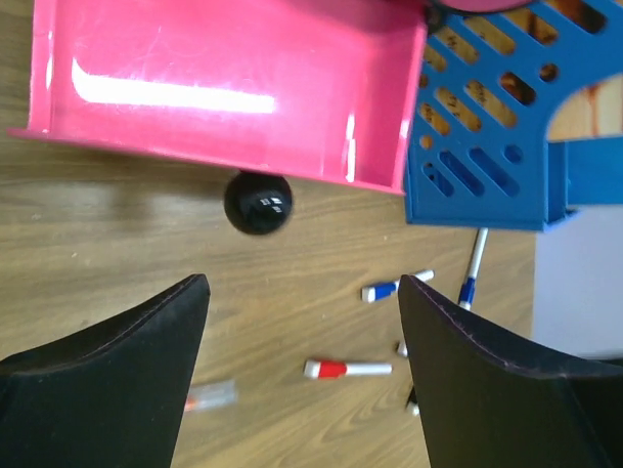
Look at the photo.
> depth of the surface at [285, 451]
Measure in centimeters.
30.9 cm
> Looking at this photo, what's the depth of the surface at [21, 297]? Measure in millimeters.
190 mm
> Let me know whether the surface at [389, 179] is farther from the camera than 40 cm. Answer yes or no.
no
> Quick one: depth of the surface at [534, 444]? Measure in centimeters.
5.9 cm
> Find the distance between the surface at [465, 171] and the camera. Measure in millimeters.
346 mm
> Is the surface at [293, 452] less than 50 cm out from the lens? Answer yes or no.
yes
